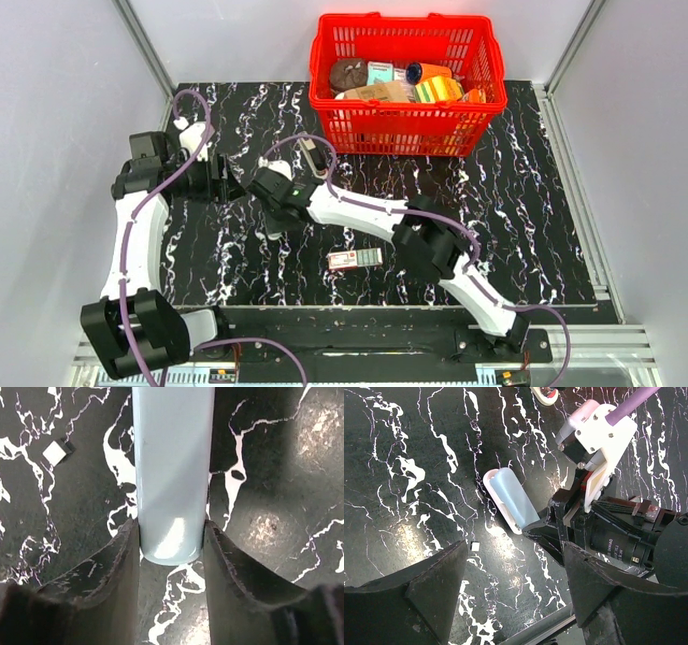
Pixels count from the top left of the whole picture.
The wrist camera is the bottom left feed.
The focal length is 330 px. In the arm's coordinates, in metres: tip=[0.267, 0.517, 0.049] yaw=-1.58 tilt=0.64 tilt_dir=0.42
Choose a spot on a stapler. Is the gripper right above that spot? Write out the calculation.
Stapler: pixel (173, 408)
Spot straight below the gripper: (174, 530)
Error right in the image ≈ 0.006 m
Error up in the image ≈ 0.055 m
Image right, in the arm's axes = (cos(yaw), sin(yaw)) = (cos(-1.58), sin(-1.58)) = (-0.009, -1.000)
Image up, in the arm's axes = (-sin(yaw), cos(yaw)) = (1.000, -0.009)
Move = error right × image right + error up × image up = 0.006 × (-0.009, -1.000) + 0.055 × (1.000, -0.009) = (0.055, -0.006) m
New position = tip + move = (0.267, 0.517) + (0.055, -0.006) = (0.322, 0.511) m
Distance to move = √(0.055² + (-0.006)²) = 0.055 m
Lined up (within 0.02 m)? 0.055 ≥ 0.02, so no
